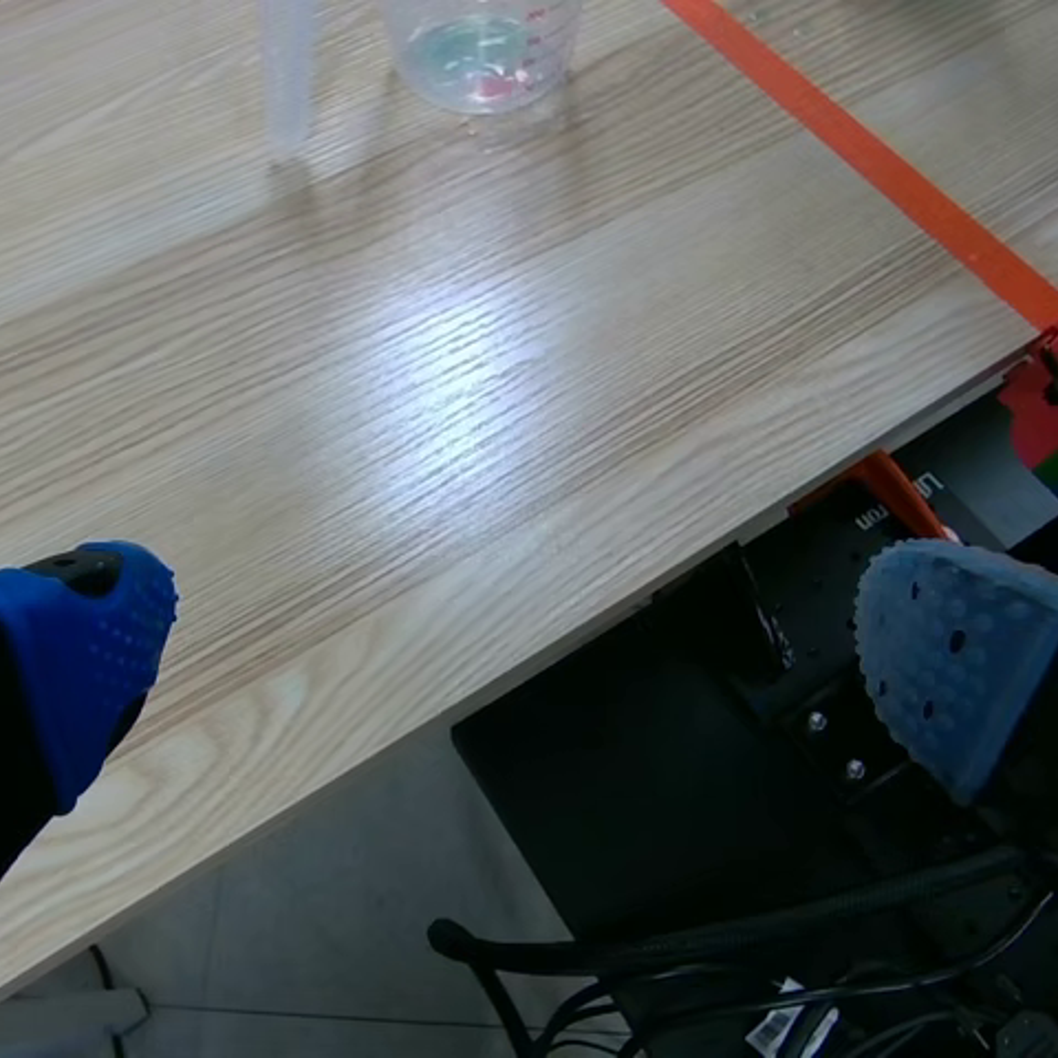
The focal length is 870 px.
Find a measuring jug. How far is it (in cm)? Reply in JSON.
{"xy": [477, 56], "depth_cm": 32.6}
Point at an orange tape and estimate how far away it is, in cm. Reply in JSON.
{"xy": [933, 210], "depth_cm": 32.7}
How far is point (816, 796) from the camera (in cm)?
45.2
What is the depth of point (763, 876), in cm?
44.2
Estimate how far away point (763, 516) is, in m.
0.28
